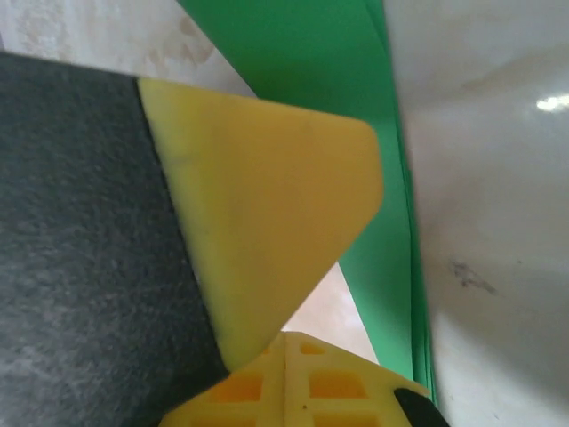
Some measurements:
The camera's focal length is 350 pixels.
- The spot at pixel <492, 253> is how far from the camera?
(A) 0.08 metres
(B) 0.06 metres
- A
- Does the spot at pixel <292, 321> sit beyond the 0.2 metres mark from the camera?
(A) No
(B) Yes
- A
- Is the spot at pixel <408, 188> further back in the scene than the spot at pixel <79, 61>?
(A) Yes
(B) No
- B
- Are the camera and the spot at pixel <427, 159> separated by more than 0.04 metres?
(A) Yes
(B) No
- A
